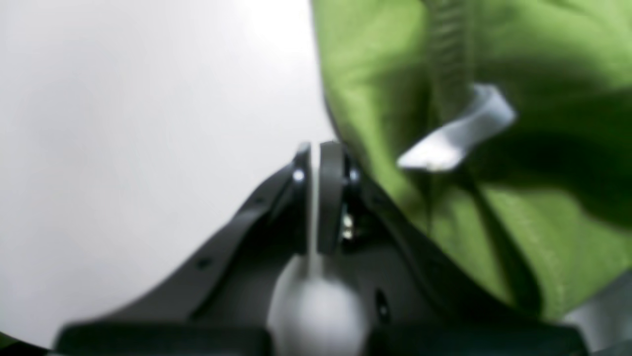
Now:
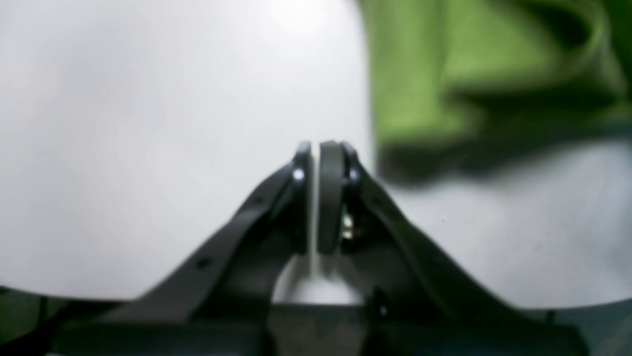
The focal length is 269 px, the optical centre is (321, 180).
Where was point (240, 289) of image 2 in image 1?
on the gripper
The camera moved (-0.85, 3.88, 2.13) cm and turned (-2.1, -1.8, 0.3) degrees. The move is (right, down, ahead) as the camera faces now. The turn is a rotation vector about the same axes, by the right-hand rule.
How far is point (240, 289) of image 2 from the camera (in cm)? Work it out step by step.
In image 1: it moves with the camera, so can't triangulate
Depth ~ 6.7 cm
